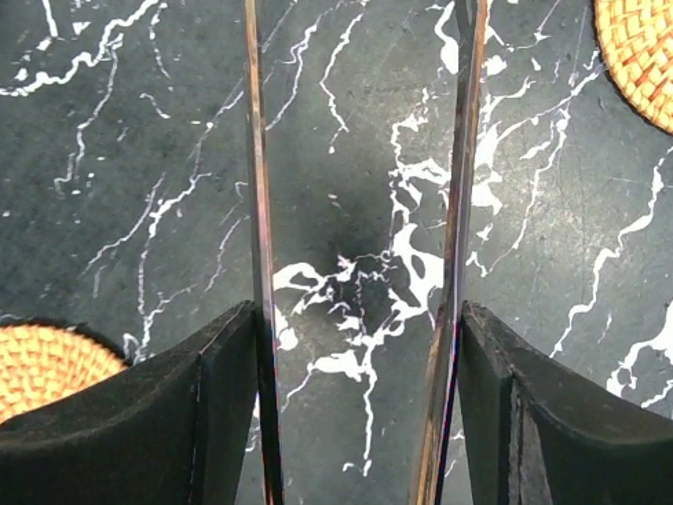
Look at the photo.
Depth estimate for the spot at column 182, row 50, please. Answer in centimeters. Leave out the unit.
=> 23.1
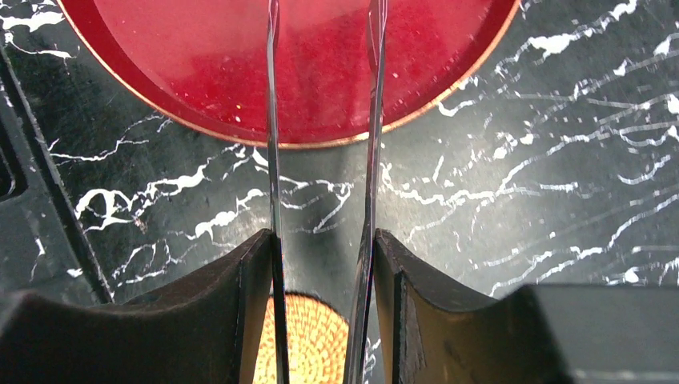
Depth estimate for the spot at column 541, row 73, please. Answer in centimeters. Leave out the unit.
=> 23.8
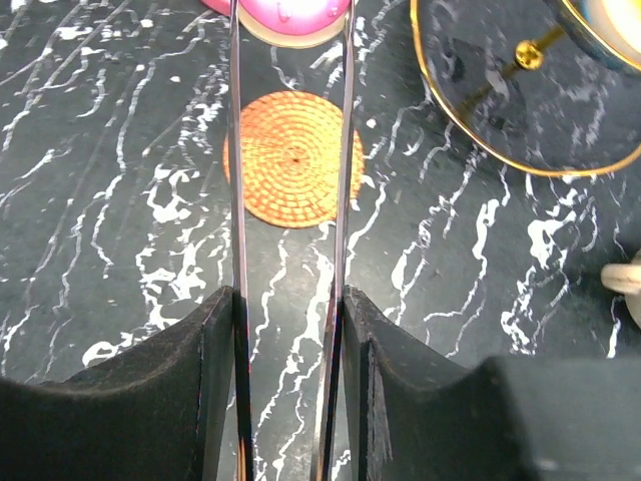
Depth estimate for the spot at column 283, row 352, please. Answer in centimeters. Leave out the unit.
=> 31.8
